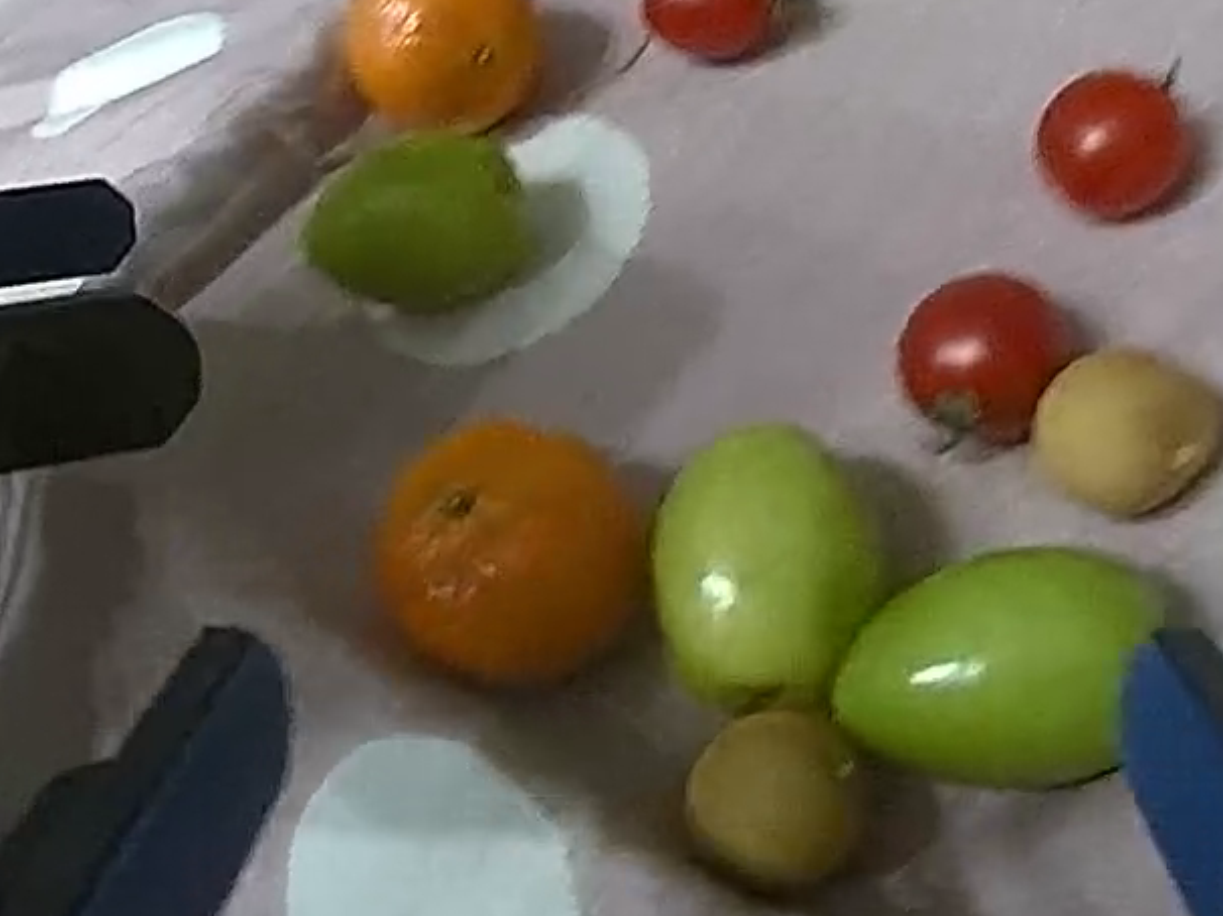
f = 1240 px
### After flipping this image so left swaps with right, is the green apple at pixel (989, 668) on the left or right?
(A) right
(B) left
B

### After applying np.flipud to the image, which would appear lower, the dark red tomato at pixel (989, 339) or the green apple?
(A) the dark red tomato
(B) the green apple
A

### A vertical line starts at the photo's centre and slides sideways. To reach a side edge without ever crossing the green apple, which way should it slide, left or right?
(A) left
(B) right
A

